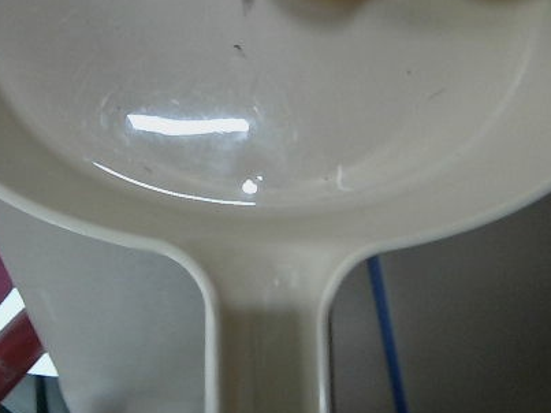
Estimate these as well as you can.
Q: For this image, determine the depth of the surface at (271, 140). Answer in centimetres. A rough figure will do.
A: 20 centimetres.
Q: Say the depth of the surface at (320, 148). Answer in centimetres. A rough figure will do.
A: 20 centimetres.
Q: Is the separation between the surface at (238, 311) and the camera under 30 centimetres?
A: Yes.
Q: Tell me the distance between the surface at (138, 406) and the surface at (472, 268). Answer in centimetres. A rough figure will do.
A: 42 centimetres.
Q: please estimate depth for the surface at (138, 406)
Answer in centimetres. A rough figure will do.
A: 72 centimetres.
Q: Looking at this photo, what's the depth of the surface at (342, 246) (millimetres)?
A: 150 millimetres.
